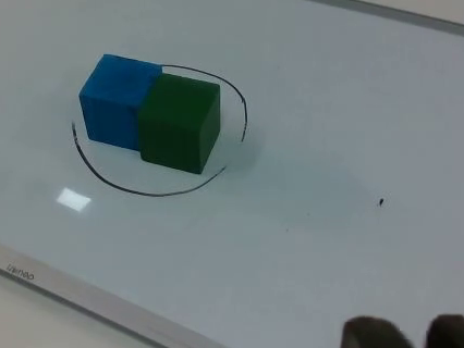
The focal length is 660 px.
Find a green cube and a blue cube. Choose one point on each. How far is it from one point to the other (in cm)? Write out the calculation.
Green cube: pixel (179, 122), depth ~ 45.9 cm
Blue cube: pixel (116, 89), depth ~ 48.5 cm
Offset in the image plane ~ 5.2 cm
Depth offset = 48.5 - 45.9 = 2.6 cm
Total distance = sqrt(offset in the image plane**2 + depth offset**2) = sqrt(5.2**2 + 2.6**2) = 5.8 cm
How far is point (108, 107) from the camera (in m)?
0.48
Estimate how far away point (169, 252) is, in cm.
45.5
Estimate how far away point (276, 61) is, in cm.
57.7
